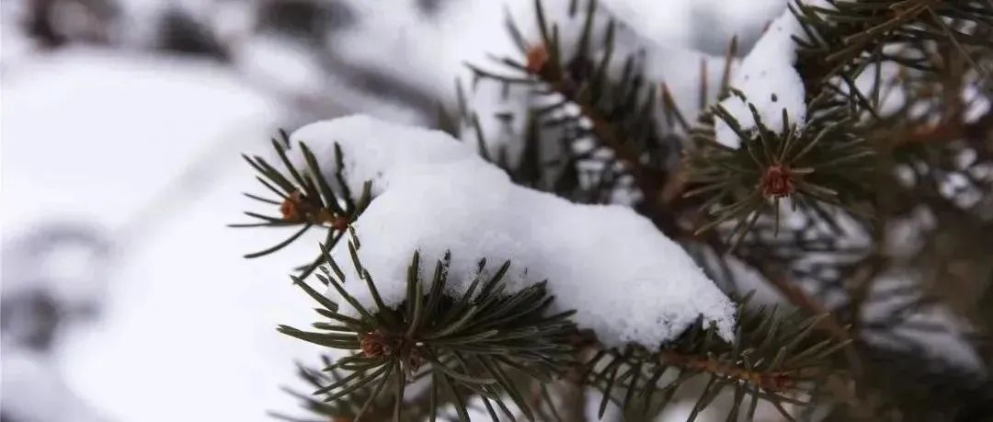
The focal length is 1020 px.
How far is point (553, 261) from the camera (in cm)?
21.1
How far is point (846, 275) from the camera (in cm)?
27.6
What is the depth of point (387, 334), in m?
0.185
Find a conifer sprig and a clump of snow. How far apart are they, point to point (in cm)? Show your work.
Conifer sprig: at (304, 199), depth ≈ 21.6 cm
Clump of snow: at (512, 230), depth ≈ 21.0 cm
Gap across the image ≈ 4.4 cm
Depth gap = 21.6 − 21.0 = 0.6 cm
Total distance = √(gap across the image² + depth gap²) = √(4.4² + 0.6²) = 4.4 cm
